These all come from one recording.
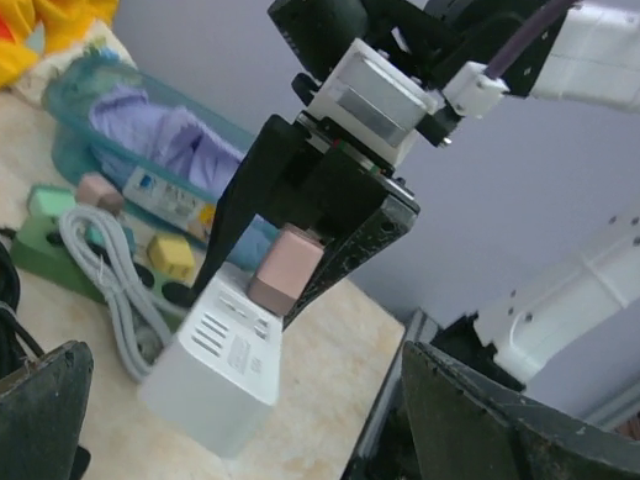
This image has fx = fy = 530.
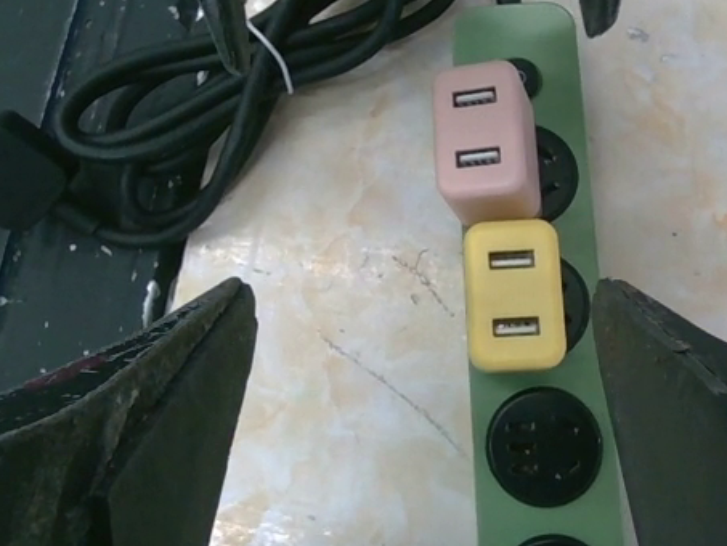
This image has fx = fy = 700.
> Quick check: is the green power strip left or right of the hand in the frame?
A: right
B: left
A
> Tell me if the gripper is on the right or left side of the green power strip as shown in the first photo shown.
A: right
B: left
A
